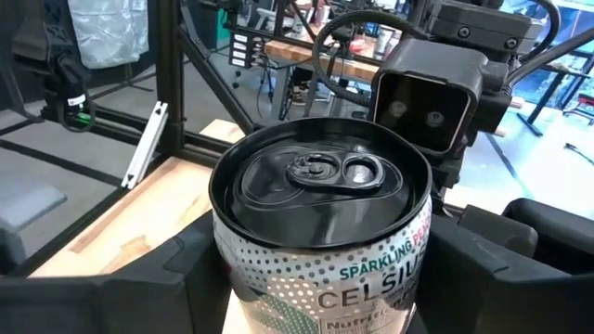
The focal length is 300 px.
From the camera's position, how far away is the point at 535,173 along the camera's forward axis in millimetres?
2521

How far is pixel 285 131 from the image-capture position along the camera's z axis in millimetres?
97

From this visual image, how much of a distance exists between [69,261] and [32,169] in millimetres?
1755

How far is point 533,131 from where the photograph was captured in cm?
346.5

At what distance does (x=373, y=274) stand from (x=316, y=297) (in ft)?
0.046

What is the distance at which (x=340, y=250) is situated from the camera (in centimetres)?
6.3

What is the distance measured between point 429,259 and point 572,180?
11.123 ft

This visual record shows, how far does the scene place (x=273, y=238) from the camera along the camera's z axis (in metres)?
0.069

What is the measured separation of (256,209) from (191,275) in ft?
0.069

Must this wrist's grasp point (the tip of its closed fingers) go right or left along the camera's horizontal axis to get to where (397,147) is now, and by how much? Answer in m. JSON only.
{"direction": "right", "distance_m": 0.019}

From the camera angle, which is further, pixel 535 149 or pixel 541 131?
pixel 541 131

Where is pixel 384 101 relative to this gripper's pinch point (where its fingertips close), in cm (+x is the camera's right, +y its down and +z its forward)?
(3.5, -5.0, 4.2)

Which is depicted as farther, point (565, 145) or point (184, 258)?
point (565, 145)

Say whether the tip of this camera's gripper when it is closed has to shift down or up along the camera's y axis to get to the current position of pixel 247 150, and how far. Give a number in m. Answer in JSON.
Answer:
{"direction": "up", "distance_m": 0.023}

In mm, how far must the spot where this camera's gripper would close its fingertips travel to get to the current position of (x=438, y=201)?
75

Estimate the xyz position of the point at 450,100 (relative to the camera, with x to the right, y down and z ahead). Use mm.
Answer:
(70, -29, 135)

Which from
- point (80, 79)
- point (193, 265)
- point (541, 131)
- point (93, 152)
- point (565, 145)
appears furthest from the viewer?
point (541, 131)

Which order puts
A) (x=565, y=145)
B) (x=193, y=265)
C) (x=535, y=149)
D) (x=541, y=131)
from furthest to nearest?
(x=541, y=131)
(x=565, y=145)
(x=535, y=149)
(x=193, y=265)

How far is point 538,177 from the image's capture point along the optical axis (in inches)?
97.78

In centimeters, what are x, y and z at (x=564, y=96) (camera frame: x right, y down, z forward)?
(333.0, -83.1, 366.9)

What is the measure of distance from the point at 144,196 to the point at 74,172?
156.9 centimetres

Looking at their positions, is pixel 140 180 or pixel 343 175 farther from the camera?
pixel 140 180

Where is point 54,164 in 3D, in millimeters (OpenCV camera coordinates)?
(-1383, 2, 1710)

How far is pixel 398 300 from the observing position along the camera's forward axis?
0.250ft

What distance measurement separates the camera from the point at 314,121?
0.097 metres

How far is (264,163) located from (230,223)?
0.96 inches

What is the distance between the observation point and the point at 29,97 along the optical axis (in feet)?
6.611
